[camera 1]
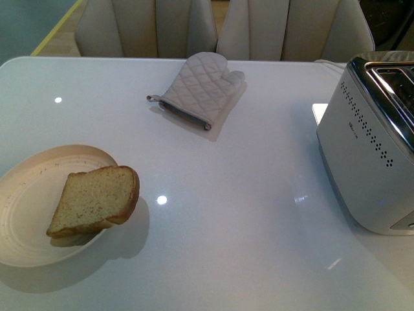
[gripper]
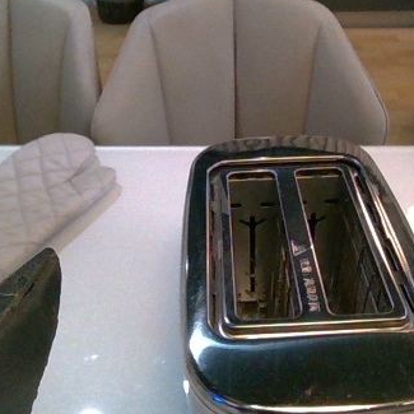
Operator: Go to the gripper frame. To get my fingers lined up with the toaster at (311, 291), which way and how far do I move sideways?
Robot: Right by 4.2 cm
